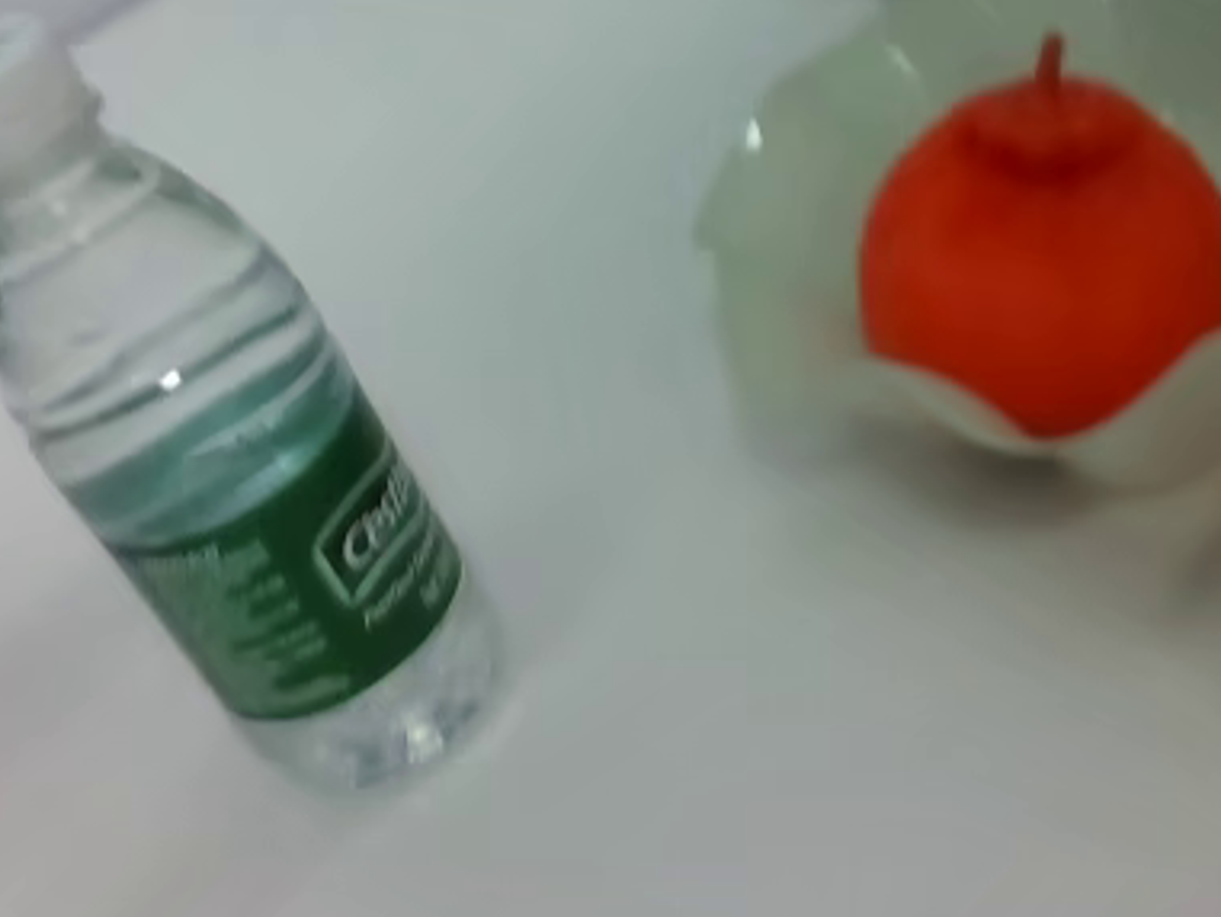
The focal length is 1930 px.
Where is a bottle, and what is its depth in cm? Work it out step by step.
Position in the image: (206, 428)
Opposite edges: (58, 488), (322, 325)
Apparent size = √((322 - 58)² + (488 - 325)²) = 310 px
Real size ≈ 5.8 cm
Distance from the camera = focal length × real size / apparent size = 1930 × 5.8 / 310 = 36.1 cm
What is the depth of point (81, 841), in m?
0.44
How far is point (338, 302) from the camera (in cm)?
61.0
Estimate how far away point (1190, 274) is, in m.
0.41
